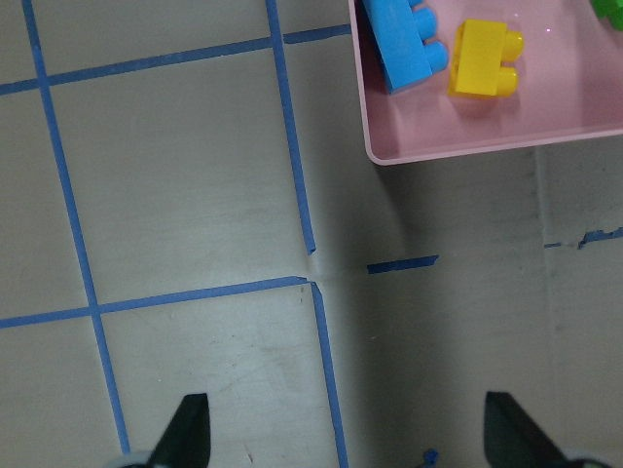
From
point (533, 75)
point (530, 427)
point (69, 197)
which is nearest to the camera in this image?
point (530, 427)

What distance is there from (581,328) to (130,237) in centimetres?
48.1

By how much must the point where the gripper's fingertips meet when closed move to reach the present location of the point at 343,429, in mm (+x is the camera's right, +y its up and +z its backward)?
(19, -154, -334)

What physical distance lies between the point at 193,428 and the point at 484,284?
401mm

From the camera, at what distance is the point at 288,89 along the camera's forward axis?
1.467ft

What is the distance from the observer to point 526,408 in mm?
485

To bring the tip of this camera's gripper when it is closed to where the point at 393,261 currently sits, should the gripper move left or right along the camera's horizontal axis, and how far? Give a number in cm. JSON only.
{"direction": "right", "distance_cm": 7.0}

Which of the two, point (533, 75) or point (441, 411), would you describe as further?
point (441, 411)

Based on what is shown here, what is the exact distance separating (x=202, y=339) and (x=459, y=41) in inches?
15.41

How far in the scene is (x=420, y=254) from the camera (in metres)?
0.466

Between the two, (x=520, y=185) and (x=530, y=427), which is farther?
(x=520, y=185)

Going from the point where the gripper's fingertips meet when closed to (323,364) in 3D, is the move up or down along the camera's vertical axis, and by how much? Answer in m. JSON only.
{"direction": "down", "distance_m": 0.080}

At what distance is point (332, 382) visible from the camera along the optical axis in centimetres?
48.7

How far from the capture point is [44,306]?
485mm

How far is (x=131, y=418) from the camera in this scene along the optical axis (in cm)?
50.0

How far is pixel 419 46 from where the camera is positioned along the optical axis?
406 millimetres

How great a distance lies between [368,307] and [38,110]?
39.4 cm

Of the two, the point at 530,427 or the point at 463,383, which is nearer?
the point at 530,427

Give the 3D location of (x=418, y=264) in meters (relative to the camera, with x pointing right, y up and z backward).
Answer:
(0.108, -0.030, -0.467)

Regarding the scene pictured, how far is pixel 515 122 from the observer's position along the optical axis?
1.454ft

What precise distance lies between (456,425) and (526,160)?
28.9cm

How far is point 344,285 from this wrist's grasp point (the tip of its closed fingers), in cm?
31.3

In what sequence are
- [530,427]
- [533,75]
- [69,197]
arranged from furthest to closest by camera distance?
1. [69,197]
2. [533,75]
3. [530,427]

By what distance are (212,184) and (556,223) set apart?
1.153 ft

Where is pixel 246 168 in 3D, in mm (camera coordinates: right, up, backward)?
(-68, 69, -459)

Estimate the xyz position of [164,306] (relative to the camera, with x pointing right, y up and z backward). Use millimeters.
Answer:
(-160, -75, -481)

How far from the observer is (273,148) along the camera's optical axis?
17.94 inches
